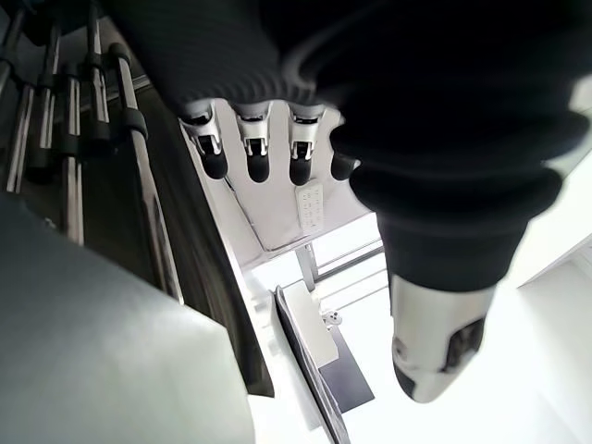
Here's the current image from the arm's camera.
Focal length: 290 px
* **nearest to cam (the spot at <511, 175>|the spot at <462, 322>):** the spot at <511, 175>
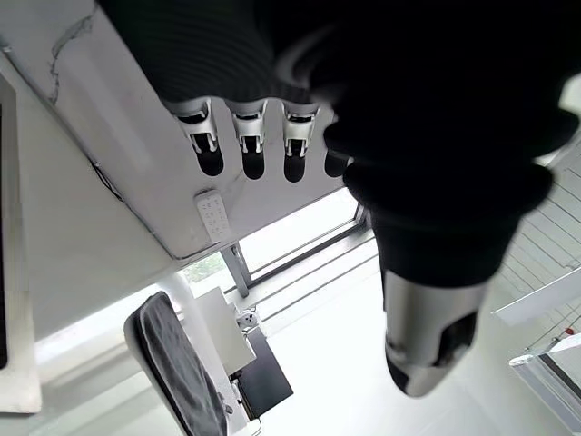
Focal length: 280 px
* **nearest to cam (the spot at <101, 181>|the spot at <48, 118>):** the spot at <48, 118>
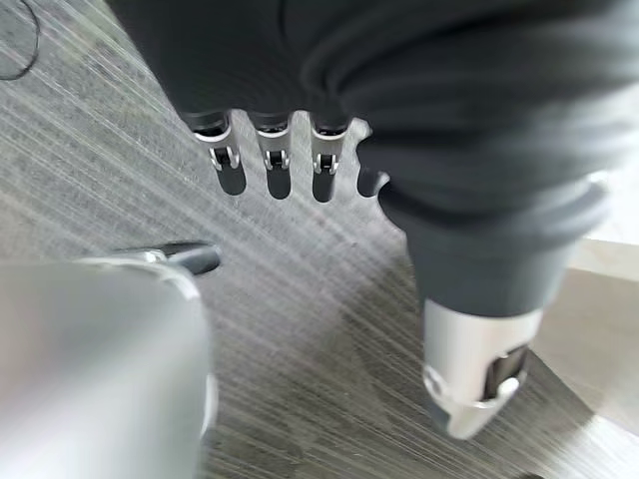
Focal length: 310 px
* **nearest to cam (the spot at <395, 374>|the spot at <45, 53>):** the spot at <45, 53>
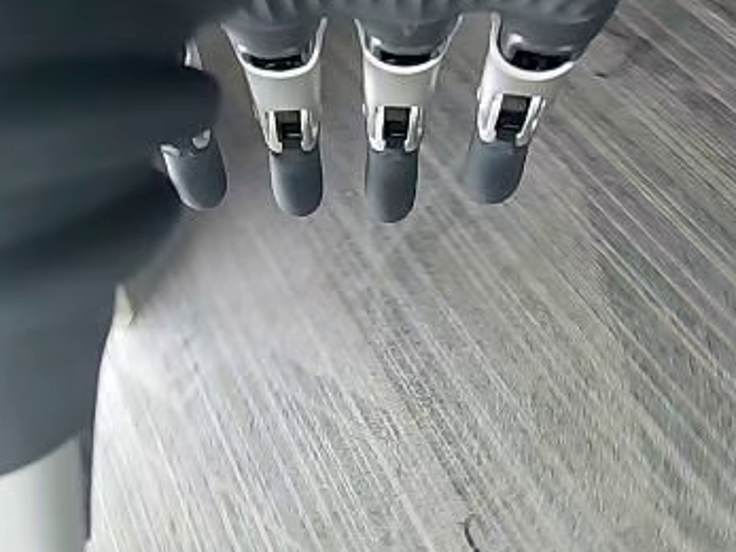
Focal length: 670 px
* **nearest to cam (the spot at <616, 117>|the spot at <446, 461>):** the spot at <616, 117>
